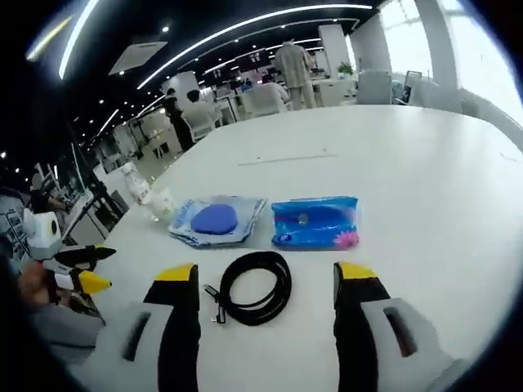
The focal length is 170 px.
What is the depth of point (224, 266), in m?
0.250
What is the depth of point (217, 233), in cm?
30.2
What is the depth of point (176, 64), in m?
3.516
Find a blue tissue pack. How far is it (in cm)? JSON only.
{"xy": [320, 224], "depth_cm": 24.5}
